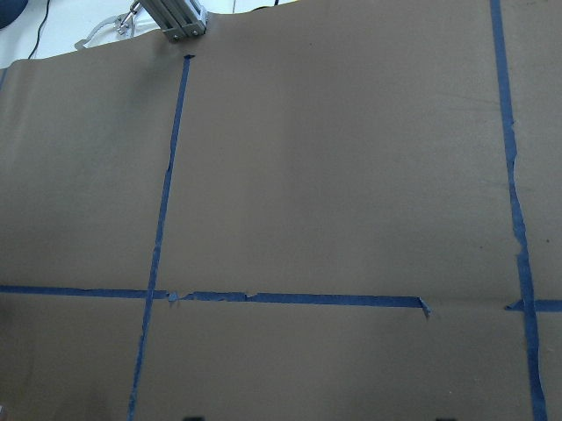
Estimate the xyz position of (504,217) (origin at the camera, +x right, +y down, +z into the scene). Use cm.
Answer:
(21.0, 0.8, 38.2)

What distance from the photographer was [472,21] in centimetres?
45.7

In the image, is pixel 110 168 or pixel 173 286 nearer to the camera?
pixel 173 286

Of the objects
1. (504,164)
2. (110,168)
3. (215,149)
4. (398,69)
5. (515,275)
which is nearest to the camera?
(515,275)

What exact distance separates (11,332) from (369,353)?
0.47 metres

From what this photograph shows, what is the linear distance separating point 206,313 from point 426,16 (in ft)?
1.41

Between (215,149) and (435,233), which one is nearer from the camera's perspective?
(435,233)

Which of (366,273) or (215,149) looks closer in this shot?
(366,273)

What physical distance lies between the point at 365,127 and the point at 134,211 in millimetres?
313

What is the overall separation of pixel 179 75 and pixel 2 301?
40.4 cm

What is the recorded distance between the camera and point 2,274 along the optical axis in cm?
58.1

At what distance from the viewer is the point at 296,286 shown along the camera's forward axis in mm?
429

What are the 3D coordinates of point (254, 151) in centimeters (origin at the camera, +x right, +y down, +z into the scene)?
(-3.4, -7.2, 50.2)

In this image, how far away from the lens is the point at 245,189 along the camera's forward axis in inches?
19.25

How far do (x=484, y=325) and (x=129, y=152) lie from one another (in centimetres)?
48.4

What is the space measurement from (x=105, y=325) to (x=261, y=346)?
0.676 ft

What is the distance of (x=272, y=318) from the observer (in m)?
0.43

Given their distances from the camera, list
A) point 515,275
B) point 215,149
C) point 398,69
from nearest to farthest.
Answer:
point 515,275 < point 398,69 < point 215,149

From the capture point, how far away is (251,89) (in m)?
0.53

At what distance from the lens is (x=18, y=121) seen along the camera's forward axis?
680 millimetres

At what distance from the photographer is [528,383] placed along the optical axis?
1.101ft

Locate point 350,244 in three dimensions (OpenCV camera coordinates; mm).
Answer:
(72, 37, 424)

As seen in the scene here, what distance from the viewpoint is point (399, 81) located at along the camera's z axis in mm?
465
